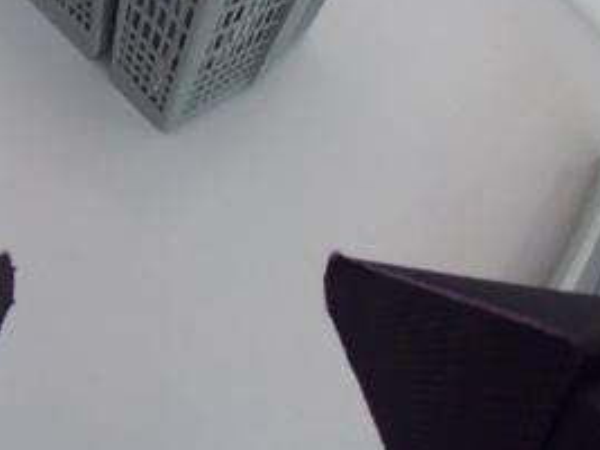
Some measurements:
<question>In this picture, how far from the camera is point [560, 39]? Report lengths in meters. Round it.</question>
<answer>Its depth is about 0.51 meters.</answer>
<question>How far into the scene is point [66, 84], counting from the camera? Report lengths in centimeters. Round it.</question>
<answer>Close to 25 centimeters.</answer>
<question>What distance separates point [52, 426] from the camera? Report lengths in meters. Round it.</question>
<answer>Depth: 0.19 meters.</answer>
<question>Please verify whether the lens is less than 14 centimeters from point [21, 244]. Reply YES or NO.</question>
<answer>NO</answer>
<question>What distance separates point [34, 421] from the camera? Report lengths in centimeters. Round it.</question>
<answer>That's 19 centimeters.</answer>
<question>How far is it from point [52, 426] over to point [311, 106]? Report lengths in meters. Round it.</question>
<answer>The distance is about 0.23 meters.</answer>
